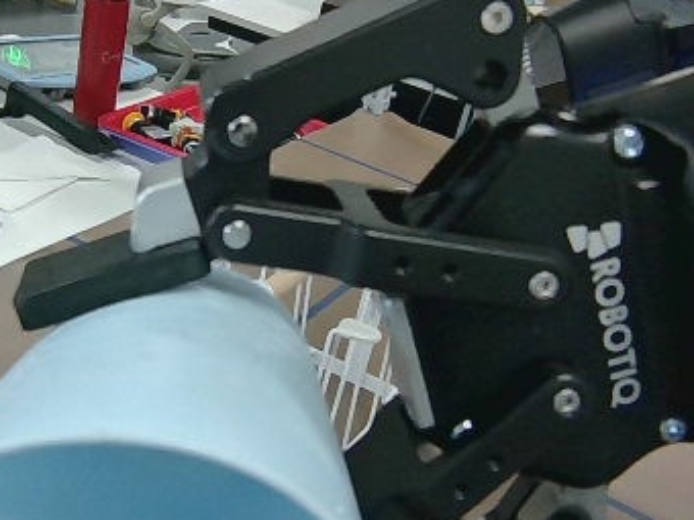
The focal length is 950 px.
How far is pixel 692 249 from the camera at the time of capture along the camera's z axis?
0.18 metres

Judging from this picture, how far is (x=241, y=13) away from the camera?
2.22 meters

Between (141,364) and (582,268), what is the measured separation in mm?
89

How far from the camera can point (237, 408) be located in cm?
13.8

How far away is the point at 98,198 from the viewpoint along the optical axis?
1156 mm

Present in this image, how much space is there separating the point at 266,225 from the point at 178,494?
6.5 cm

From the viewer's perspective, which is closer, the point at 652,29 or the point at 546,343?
the point at 546,343

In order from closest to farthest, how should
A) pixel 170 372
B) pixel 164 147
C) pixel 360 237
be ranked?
pixel 170 372 → pixel 360 237 → pixel 164 147

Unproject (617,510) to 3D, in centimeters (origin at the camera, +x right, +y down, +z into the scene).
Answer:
(19.9, 18.6, 73.6)

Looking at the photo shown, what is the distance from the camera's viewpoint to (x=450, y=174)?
0.609ft

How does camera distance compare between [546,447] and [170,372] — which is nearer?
[170,372]

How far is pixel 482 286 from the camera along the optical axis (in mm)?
177

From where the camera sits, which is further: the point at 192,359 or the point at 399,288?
the point at 399,288

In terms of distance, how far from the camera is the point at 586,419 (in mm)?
192

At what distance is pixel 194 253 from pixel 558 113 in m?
0.07

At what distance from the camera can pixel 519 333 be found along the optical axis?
0.620ft

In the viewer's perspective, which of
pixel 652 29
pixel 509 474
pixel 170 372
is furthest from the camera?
pixel 652 29

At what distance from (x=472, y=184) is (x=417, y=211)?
13mm

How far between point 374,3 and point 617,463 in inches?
4.17

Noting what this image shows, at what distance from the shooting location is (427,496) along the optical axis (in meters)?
0.19

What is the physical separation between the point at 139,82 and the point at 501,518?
1.42 m

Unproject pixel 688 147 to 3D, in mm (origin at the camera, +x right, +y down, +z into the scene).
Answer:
(60, -20, 174)

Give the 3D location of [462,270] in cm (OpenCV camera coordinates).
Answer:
(2.1, 0.2, 17.5)
